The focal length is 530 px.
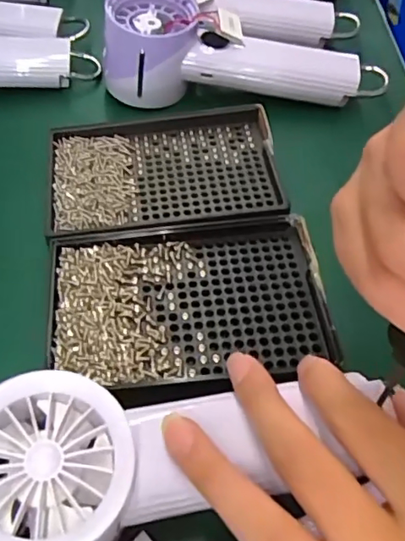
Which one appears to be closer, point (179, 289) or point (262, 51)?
point (179, 289)

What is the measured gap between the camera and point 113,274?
11.10 inches

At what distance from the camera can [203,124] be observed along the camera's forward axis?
1.142ft

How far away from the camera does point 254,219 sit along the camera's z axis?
0.295m

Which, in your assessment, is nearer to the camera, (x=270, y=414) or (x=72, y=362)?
(x=270, y=414)

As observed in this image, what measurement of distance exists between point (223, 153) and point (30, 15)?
8.10 inches

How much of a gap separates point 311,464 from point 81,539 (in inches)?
3.11

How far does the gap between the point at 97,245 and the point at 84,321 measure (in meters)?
0.046

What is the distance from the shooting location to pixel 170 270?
0.286 m

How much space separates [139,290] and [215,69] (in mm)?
173

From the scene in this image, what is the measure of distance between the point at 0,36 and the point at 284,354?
0.307 metres

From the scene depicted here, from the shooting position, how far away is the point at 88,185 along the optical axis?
0.315m

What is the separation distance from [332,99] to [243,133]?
0.071 m

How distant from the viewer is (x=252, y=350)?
10.33 inches

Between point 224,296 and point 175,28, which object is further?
point 175,28

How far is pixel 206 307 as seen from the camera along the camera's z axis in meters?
0.275

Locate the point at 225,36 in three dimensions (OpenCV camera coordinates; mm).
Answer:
(15, -158, 354)

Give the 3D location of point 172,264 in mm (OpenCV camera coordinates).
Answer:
(-17, -4, 289)

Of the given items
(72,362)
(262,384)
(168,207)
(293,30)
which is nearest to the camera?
(262,384)

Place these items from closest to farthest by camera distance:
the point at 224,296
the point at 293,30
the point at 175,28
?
the point at 224,296
the point at 175,28
the point at 293,30

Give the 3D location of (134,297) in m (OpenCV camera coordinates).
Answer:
(-0.036, 0.014, 0.276)

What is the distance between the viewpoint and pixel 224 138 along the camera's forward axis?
345 mm

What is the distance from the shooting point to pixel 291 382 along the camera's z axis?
0.244m
